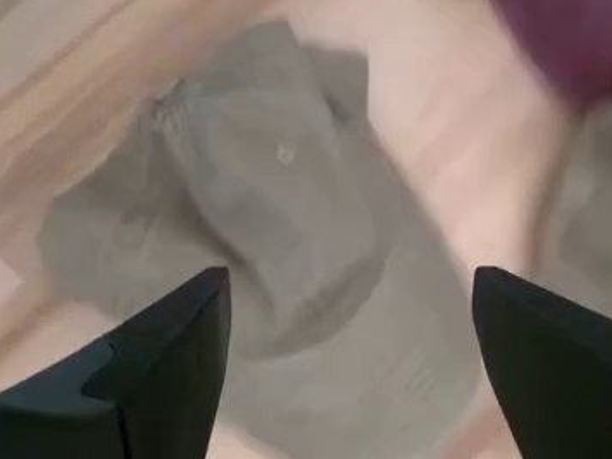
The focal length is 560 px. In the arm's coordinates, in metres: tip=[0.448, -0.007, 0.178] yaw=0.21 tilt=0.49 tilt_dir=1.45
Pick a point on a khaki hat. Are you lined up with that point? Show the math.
Khaki hat: at (269, 230)
Spot straight below the gripper: (281, 278)
Offset right in the picture ≈ -0.005 m
Offset up in the picture ≈ 0.020 m
Picture right, in the arm's axes = (cos(yaw), sin(yaw)) = (cos(0.21), sin(0.21)) = (0.978, 0.208)
Picture up, in the arm's axes = (-sin(yaw), cos(yaw)) = (-0.208, 0.978)
Move = offset right × picture right + offset up × picture up = -0.005 × (0.978, 0.208) + 0.020 × (-0.208, 0.978) = (-0.009, 0.019) m
Target = tip + move = (0.448, -0.007) + (-0.009, 0.019) = (0.439, 0.012) m
Length of the move = √((-0.009)² + 0.019²) = 0.021 m
Lined up (within 0.02 m)? 0.021 ≥ 0.02, so no
